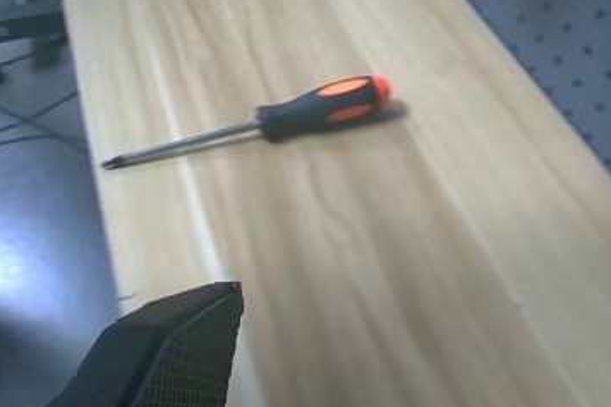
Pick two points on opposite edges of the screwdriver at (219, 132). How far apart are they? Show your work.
Physical size: about 18.4 cm
Opposite edges: (107, 159), (389, 92)
Apparent size = sqrt((389 - 107)^2 + (159 - 92)^2) = 290 px
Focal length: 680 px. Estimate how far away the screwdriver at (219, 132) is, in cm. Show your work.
Depth = focal length * physical size / apparent size = 680 * 18.4 / 290 = 43.1 cm
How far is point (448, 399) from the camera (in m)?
0.338
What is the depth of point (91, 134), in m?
0.434
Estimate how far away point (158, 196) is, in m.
0.407
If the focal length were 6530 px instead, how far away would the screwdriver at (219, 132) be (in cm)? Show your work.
Depth = focal length * physical size / apparent size = 6530 * 18.4 / 290 = 414.3 cm
